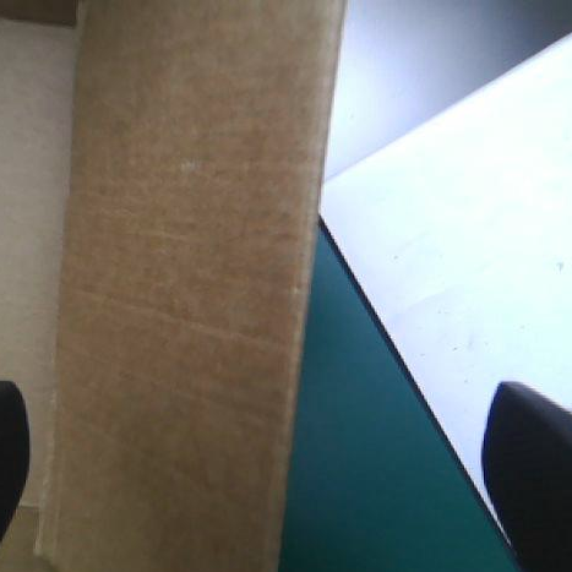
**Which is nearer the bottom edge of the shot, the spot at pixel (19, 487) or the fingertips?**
the spot at pixel (19, 487)

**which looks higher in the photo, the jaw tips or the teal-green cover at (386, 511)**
the jaw tips

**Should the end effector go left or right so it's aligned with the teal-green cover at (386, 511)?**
right

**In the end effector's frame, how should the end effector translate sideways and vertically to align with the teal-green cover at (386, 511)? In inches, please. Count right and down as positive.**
2, 4

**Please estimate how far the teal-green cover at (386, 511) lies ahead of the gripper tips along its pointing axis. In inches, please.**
4

